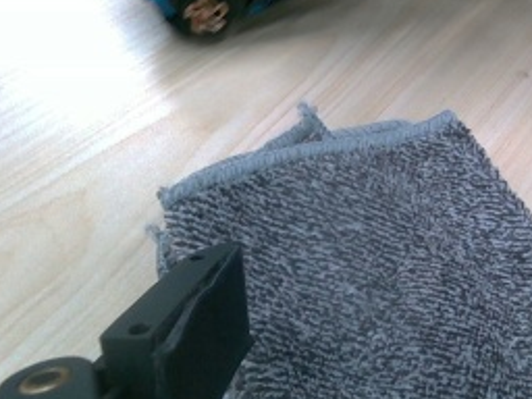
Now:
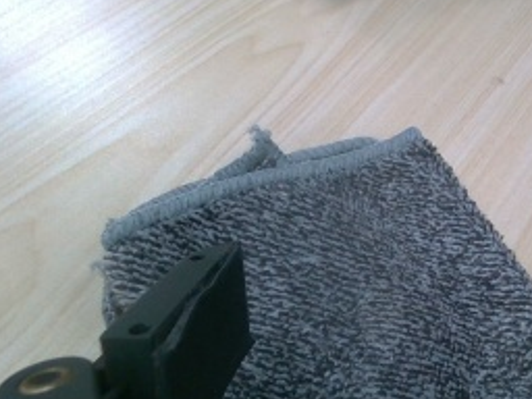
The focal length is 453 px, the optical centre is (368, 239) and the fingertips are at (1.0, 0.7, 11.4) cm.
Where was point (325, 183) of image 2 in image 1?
[367, 158]
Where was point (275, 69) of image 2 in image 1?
[310, 57]
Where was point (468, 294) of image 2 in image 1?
[501, 266]
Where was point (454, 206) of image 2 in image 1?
[487, 185]
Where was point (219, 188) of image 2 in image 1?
[270, 157]
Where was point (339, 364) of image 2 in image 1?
[382, 324]
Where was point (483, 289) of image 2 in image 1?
[514, 262]
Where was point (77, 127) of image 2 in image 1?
[124, 106]
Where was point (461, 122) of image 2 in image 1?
[489, 111]
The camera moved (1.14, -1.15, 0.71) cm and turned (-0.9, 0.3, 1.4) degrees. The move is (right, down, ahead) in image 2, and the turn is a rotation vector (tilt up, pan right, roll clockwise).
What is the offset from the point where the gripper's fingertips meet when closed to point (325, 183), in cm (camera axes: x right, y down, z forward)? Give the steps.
Match in image 1: (367, 158)
Lens distortion: small
Corrected for the turn = (367, 158) rotated by (0.9, -0.3, -1.4) degrees = (363, 151)
Parallax in x = 363 - 325 = 38 px
Pixels from centre = 363 - 368 = -5 px
Depth = (focal length · move right - pixels from centre · move ahead) / parallax = (453 · 1.14 - (-5) · 0.71) / 38 = (516.42 - (-3.55)) / 38 = 519.97 / 38 = 13.7 cm
Right of the camera = (x - centre x) · depth / focal length = (325 - 368) · 13.7 / 453 = -1.3 cm
Down from the camera = (y - centre y) · depth / focal length = (183 - 239) · 13.7 / 453 = -1.7 cm
From the fingertips = (right, down, depth) - fingertips = (-1.3, -1.7, 13.7) - (1.0, 0.7, 11.4) = (-2.3, -2.4, 2.3) cm
Between the fingers? no
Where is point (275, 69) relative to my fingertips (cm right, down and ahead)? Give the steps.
Match in image 1: (310, 57)
Lens distortion: small
Corrected for the turn = (310, 57) rotated by (0.9, -0.3, -1.4) degrees = (303, 50)
Parallax in x = 303 - 275 = 28 px
Pixels from centre = 303 - 368 = -65 px
Depth = (focal length · move right - pixels from centre · move ahead) / parallax = (453 · 1.14 - (-65) · 0.71) / 28 = (516.42 - (-46.15)) / 28 = 562.57 / 28 = 20.1 cm
Right of the camera = (x - centre x) · depth / focal length = (275 - 368) · 20.1 / 453 = -4.1 cm
Down from the camera = (y - centre y) · depth / focal length = (69 - 239) · 20.1 / 453 = -7.5 cm
From the fingertips = (right, down, depth) - fingertips = (-4.1, -7.5, 20.1) - (1.0, 0.7, 11.4) = (-5.1, -8.2, 8.7) cm
Between the fingers? no
